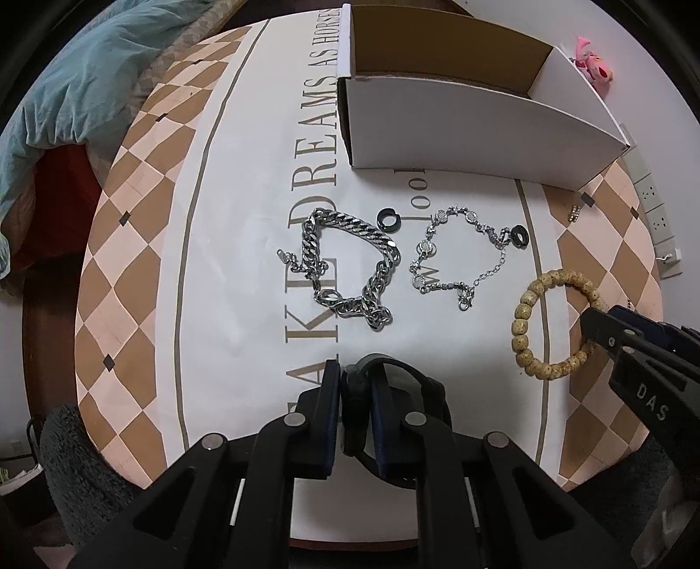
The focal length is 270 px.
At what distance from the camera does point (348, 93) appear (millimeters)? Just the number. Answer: 95
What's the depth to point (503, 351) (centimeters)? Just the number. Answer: 13.3
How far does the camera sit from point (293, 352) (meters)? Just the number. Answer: 0.138
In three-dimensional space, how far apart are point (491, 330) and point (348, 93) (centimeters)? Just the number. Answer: 14.1
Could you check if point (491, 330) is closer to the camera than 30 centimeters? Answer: yep
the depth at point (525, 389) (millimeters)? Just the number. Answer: 128
